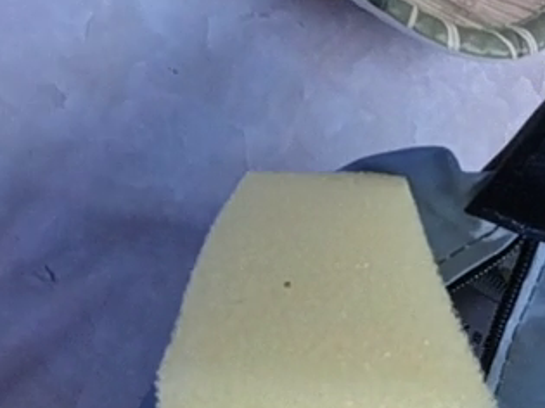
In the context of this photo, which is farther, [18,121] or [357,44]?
[357,44]

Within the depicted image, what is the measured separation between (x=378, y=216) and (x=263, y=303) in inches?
1.26

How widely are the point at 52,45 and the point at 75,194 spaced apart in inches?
1.91

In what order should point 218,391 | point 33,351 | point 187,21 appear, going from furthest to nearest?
point 187,21
point 33,351
point 218,391

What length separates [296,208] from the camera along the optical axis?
0.097 m

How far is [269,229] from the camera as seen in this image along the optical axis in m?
0.089

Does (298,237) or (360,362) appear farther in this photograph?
(298,237)

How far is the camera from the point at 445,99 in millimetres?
210

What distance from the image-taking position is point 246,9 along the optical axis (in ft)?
0.649

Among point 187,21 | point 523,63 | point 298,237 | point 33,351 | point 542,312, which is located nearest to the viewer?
point 298,237

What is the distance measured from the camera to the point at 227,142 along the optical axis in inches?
7.46

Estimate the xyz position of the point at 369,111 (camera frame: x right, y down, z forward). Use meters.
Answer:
(0.033, -0.031, 0.202)

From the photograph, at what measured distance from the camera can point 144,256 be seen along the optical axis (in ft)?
0.586

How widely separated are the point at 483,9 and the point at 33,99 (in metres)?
0.151

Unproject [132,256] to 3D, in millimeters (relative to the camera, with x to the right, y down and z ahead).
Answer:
(-41, 16, 178)

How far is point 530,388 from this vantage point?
0.345 ft

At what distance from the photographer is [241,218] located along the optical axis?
94mm

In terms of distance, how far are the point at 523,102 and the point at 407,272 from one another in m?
0.169

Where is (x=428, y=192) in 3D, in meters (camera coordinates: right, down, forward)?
(0.029, -0.002, 0.113)

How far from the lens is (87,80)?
0.598ft

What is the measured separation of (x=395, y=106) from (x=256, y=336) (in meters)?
0.156

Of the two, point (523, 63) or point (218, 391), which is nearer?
point (218, 391)

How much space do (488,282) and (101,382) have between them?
0.114 metres
